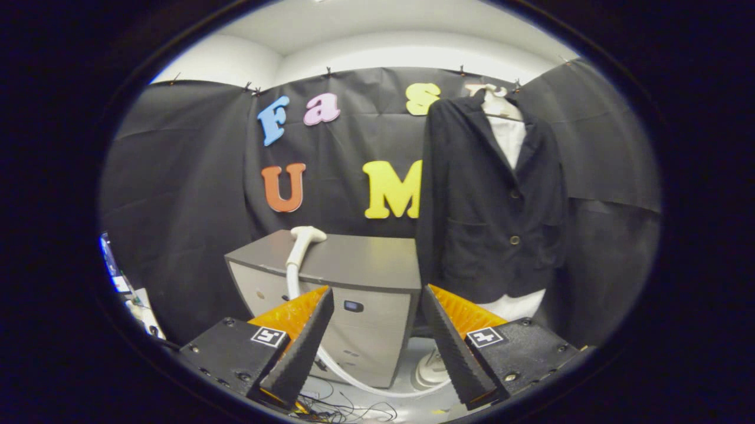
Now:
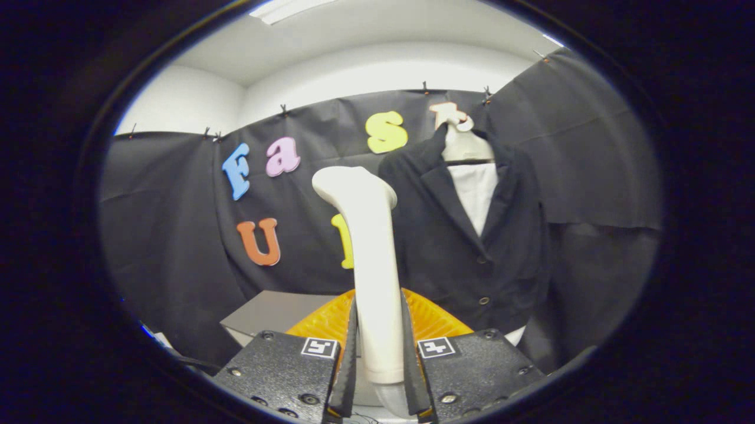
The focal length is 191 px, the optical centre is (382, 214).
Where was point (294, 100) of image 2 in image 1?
[337, 66]
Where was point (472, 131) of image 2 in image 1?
[505, 98]
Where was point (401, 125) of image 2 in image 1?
[438, 95]
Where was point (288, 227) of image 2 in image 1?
[316, 173]
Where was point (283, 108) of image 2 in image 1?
[328, 70]
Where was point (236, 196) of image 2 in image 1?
[267, 142]
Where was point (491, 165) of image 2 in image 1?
[520, 123]
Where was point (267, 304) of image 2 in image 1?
[282, 239]
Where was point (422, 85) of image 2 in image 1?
[459, 67]
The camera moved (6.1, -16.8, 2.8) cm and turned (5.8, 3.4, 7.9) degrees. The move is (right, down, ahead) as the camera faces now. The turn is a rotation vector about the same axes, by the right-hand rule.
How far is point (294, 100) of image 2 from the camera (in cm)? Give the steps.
In image 1: (337, 66)
Lens distortion: too large to triangulate
Estimated depth ≈ 80.5 cm
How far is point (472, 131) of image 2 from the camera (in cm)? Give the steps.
In image 1: (505, 98)
Lens distortion: too large to triangulate
Estimated depth ≈ 39.7 cm
